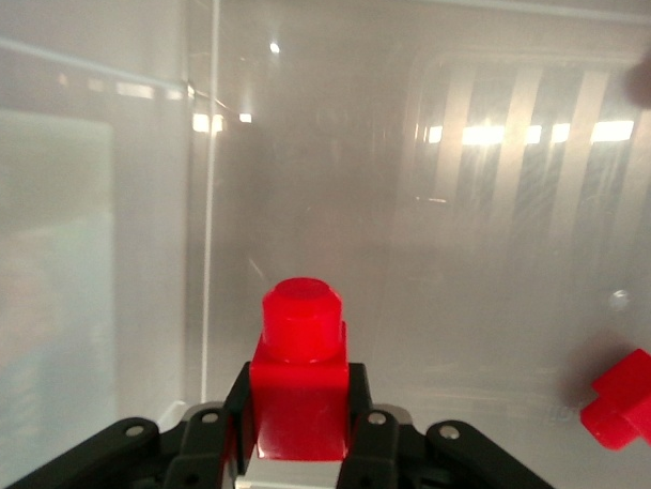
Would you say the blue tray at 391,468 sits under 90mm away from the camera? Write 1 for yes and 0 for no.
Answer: This image doesn't seem to have a blue tray in it.
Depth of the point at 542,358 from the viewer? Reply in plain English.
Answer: Looking through the camera, the point at 542,358 is about 256mm away.
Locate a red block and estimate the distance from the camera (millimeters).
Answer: 299,376, 134mm
